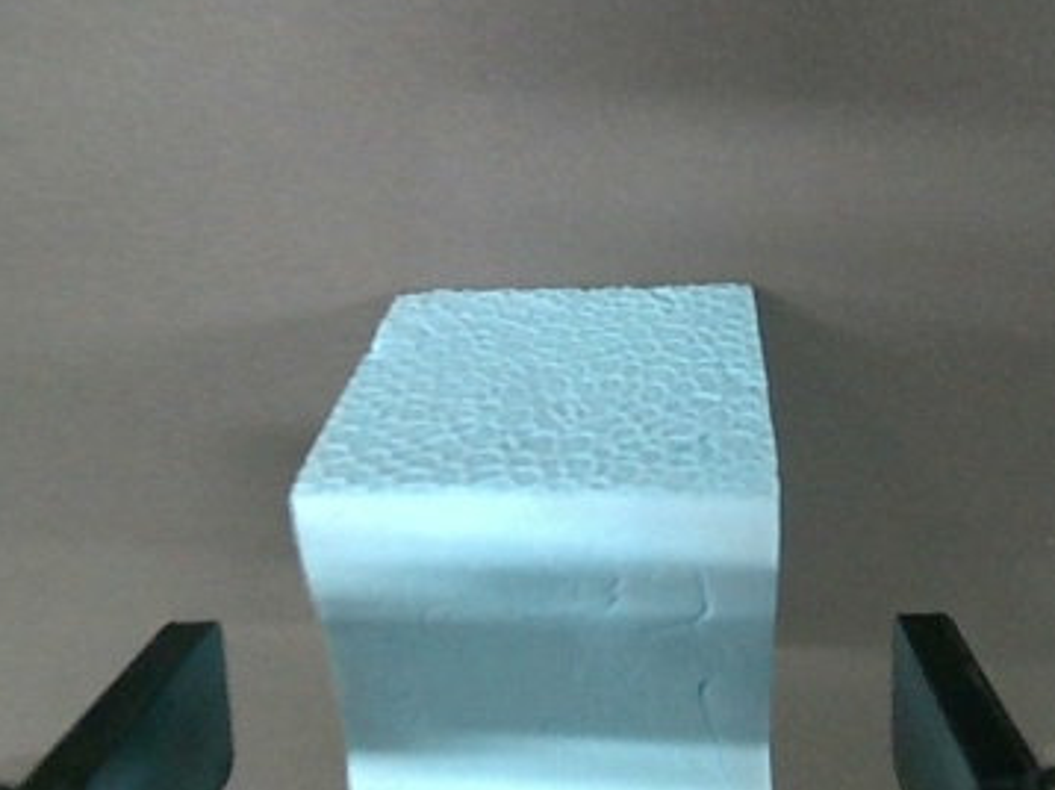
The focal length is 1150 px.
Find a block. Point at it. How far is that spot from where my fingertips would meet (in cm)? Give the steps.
Where the fingertips would meet: pixel (565, 692), depth ~ 16.4 cm
Block: pixel (540, 484), depth ~ 12.7 cm
Ahead = object depth - fingertip depth = 12.7 - 16.4 = -3.7 cm
Right of the fingertips ~ 0.0 cm
Down from the fingertips ~ -3.7 cm
Total distance = sqrt(ahead**2 + right**2 + down**2) = sqrt((-3.7)**2 + 0.0**2 + (-3.7)**2) = 5.2 cm
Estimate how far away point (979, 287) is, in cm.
17.8
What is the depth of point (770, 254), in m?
0.177
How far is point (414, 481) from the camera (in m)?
0.129
